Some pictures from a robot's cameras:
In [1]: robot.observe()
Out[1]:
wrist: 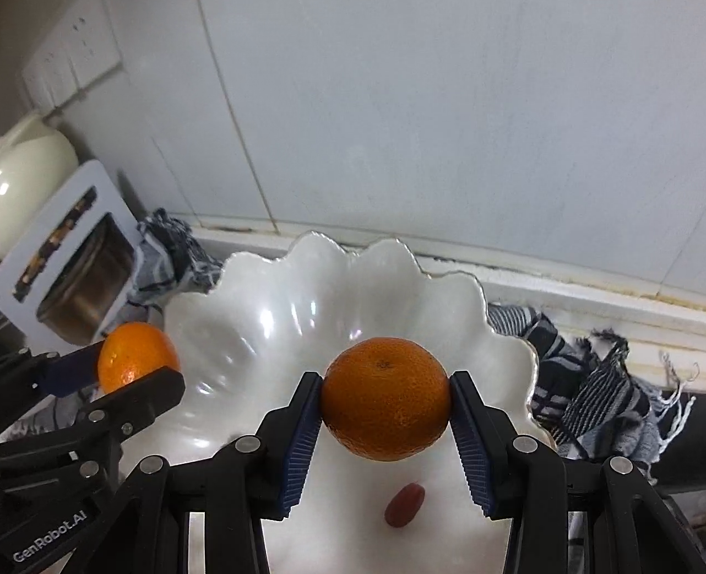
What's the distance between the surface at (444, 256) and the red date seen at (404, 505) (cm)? 18.4 centimeters
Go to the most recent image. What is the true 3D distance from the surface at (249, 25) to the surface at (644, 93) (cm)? 22.7 centimeters
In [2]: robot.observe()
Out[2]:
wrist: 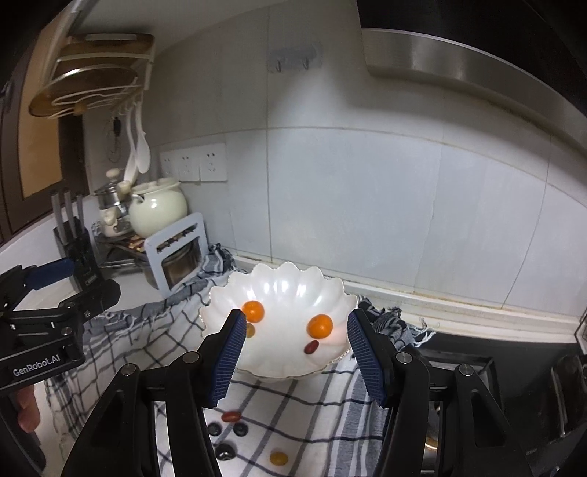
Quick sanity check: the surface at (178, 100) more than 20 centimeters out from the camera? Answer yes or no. Yes
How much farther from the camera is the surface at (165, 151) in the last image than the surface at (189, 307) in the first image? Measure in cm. 27.4 centimeters
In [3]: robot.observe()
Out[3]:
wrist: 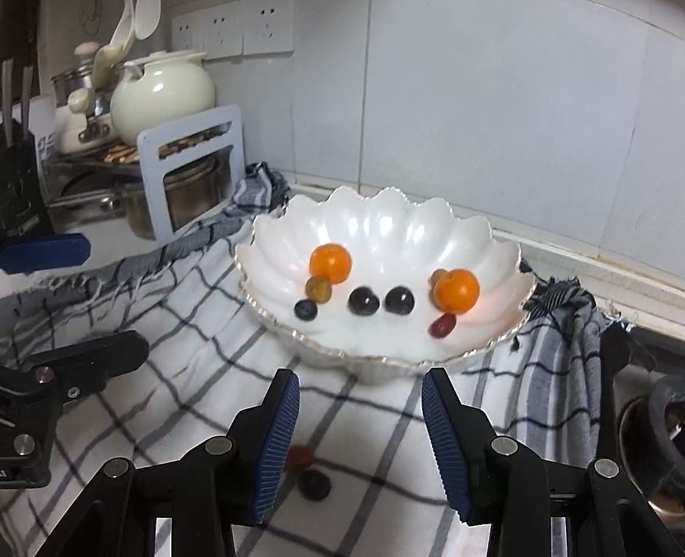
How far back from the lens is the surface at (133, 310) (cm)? 34.2 centimeters
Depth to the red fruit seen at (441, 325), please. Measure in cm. 31.7 centimeters
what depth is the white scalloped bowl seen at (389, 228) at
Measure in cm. 43.8 centimeters
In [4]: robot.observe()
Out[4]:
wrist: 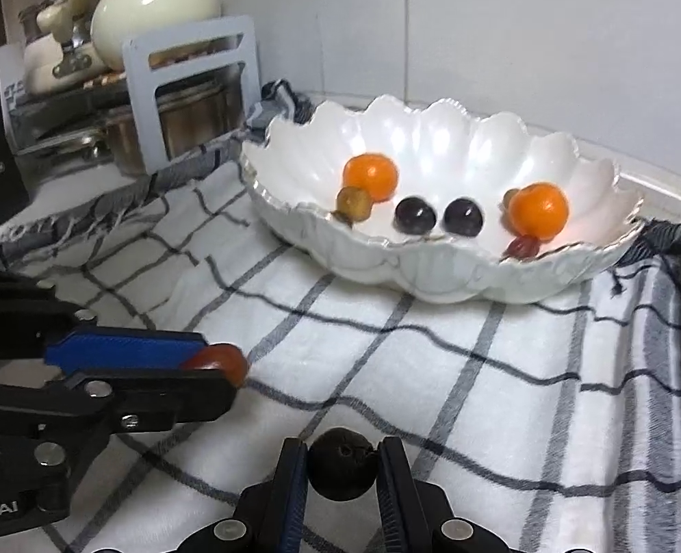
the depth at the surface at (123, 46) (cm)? 31.4 centimeters
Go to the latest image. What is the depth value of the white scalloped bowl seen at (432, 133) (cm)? 38.8 centimeters
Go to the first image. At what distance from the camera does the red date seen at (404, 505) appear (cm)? 17.5 centimeters
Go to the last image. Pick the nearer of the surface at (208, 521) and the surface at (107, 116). The surface at (208, 521)
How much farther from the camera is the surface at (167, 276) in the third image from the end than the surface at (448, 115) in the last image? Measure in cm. 8.2 centimeters
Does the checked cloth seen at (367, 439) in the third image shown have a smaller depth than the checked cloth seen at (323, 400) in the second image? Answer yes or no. Yes
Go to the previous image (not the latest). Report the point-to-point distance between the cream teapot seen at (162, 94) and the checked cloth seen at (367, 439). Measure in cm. 45.5 centimeters
